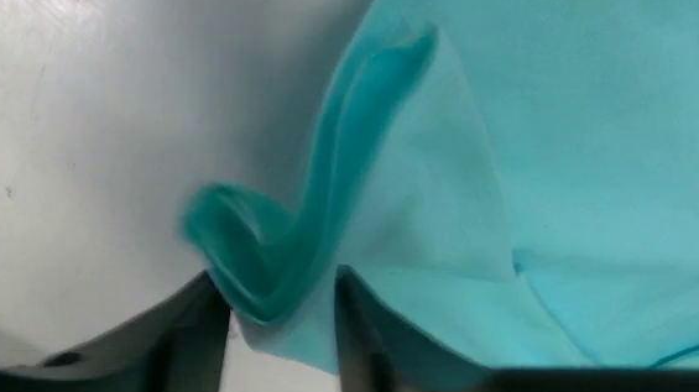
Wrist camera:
Input: What is the depth value of the teal cloth seen at <505, 163>? No need to be exact.
Output: Roughly 7 inches.
Input: To center the gripper on the teal cloth seen at <505, 163>, go left or right?
Output: Right.
